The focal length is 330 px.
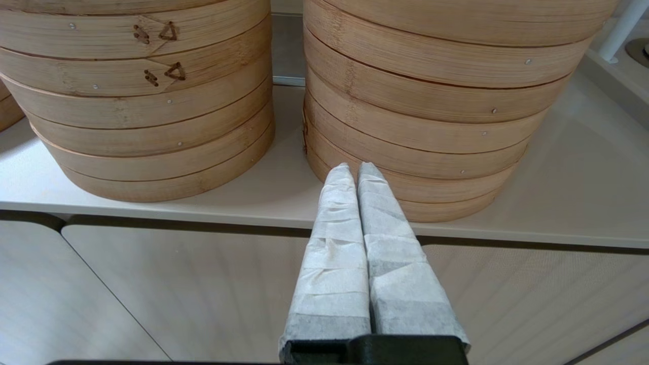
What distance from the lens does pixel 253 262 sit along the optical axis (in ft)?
1.249

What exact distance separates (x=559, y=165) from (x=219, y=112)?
0.405 metres

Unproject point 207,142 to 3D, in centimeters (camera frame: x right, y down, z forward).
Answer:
(-11.9, -4.1, 32.3)

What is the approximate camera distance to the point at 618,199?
37.3 centimetres

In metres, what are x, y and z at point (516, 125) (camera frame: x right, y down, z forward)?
(0.154, -0.047, 0.265)

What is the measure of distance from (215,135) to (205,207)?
0.077 m

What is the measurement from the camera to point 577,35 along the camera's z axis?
0.707ft

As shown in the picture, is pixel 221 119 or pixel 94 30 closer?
pixel 94 30

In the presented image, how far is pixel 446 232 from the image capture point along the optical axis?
328 mm

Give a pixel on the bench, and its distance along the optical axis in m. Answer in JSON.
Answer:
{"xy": [284, 201], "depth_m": 0.352}

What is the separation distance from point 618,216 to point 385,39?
337 millimetres

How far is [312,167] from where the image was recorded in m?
0.386

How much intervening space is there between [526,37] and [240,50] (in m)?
0.224

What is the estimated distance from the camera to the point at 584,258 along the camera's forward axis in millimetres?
364

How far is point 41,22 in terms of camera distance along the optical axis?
0.220 meters

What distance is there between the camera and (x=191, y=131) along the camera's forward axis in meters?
0.306

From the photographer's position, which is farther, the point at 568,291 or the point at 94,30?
the point at 568,291

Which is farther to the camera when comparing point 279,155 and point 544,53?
point 279,155
